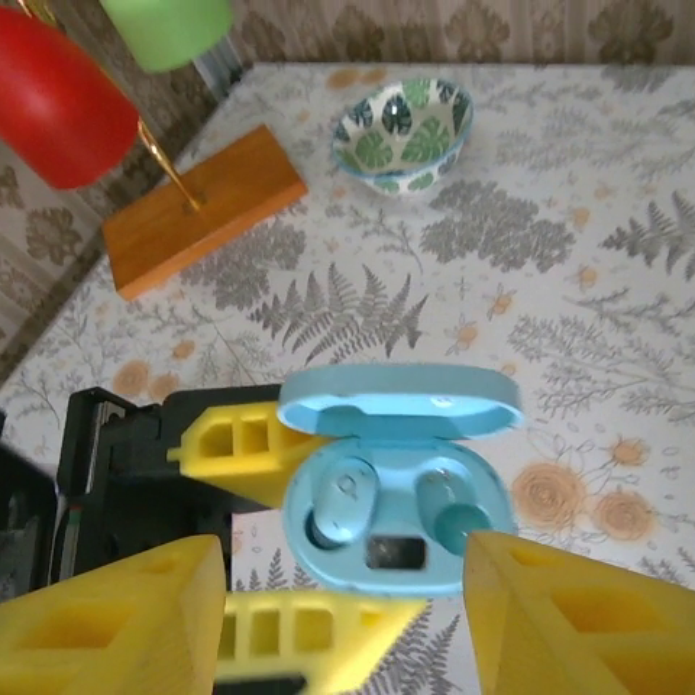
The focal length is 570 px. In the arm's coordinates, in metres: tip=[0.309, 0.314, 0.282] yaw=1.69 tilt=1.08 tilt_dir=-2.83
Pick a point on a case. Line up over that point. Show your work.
Case: at (382, 507)
Going straight down, the gripper lands at: (424, 619)
Error right in the image ≈ -0.006 m
Error up in the image ≈ 0.026 m
Image right, in the arm's axes = (cos(yaw), sin(yaw)) = (cos(1.69), sin(1.69)) = (-0.119, 0.993)
Image up, in the arm's axes = (-sin(yaw), cos(yaw)) = (-0.993, -0.119)
Move = error right · image right + error up · image up = -0.006 · (-0.119, 0.993) + 0.026 · (-0.993, -0.119) = (-0.025, -0.009) m
Goal = tip + move = (0.309, 0.314) + (-0.025, -0.009) = (0.284, 0.305) m
Length of the move = √((-0.025)² + (-0.009)²) = 0.027 m
Lined up already (within 0.02 m)? 0.027 ≥ 0.02, so no
